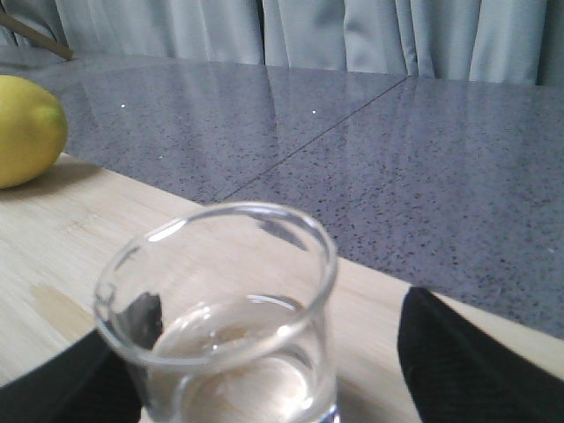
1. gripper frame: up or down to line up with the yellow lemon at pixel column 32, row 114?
up
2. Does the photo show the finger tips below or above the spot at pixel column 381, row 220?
below
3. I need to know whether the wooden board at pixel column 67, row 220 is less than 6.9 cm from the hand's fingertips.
no
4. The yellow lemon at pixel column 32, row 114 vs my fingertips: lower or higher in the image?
higher
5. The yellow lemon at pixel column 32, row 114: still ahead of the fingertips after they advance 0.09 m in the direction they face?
yes
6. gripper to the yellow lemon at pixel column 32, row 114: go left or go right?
left
